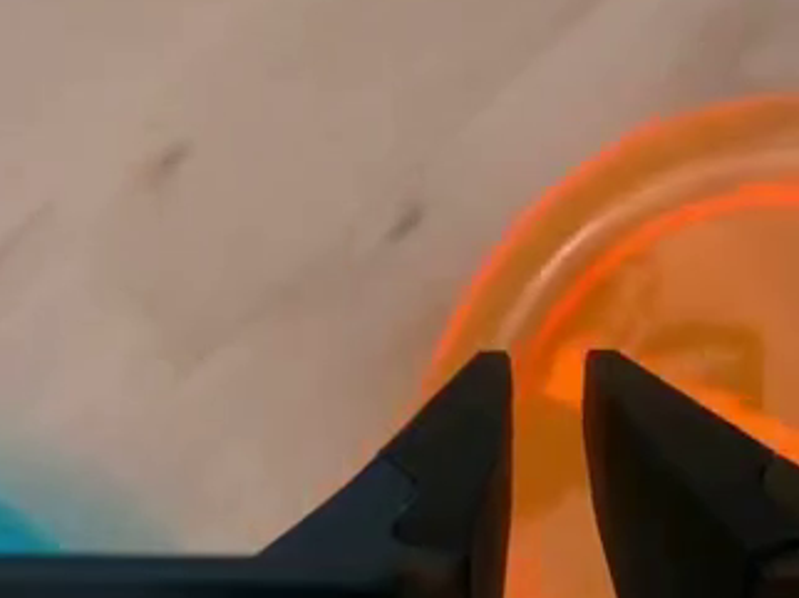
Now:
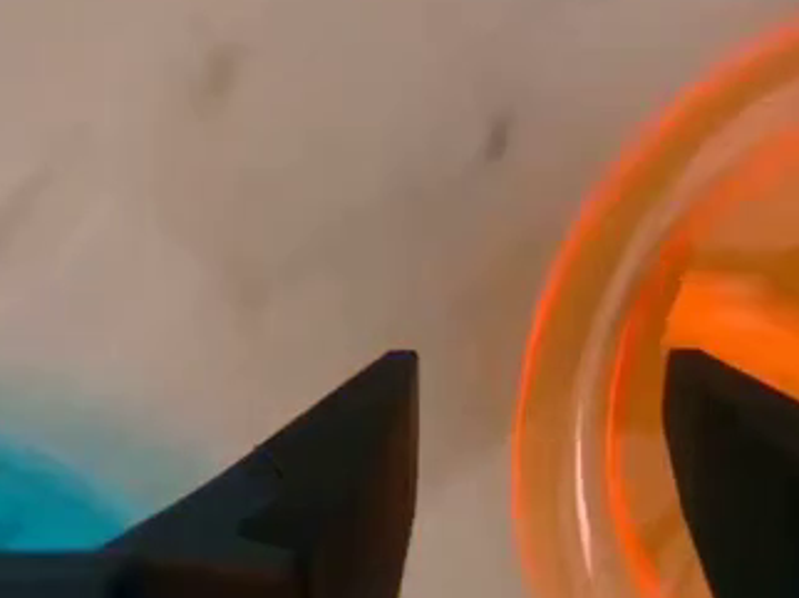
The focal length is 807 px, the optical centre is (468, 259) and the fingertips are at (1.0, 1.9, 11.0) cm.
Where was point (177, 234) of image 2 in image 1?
[124, 302]
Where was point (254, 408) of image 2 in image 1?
[192, 464]
